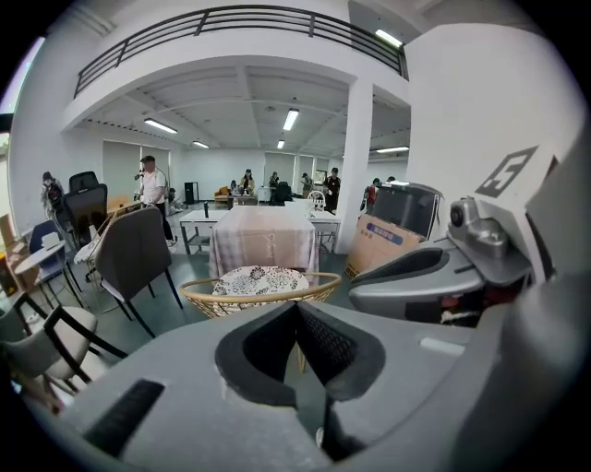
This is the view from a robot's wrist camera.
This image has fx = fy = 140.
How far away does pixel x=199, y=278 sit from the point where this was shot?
About 4.0 ft.
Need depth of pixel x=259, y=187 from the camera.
About 17.9 ft.
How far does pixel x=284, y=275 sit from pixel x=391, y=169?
About 17.7 ft.
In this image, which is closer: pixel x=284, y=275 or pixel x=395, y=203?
Pixel x=284, y=275.
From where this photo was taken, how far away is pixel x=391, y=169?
About 13.4 ft.
